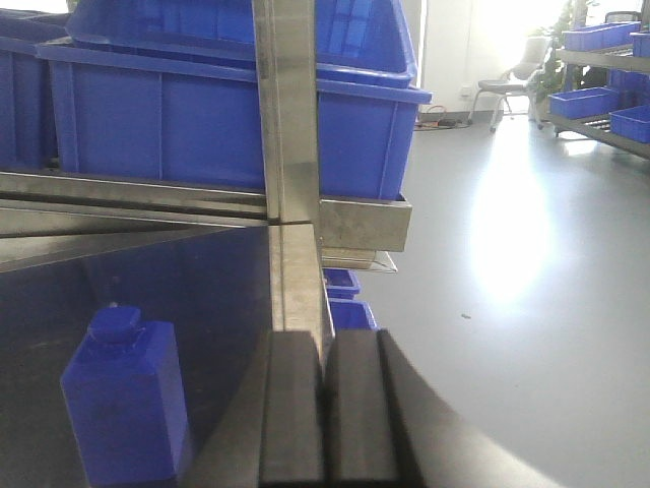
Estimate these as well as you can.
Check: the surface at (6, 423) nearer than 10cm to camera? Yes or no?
No

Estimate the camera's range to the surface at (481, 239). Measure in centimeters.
221.1cm

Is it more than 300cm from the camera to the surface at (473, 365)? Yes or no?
No

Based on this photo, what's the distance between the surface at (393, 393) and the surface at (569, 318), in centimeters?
175.3cm

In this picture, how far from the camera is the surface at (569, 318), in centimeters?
163.8cm

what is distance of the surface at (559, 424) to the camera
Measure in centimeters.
123.5cm

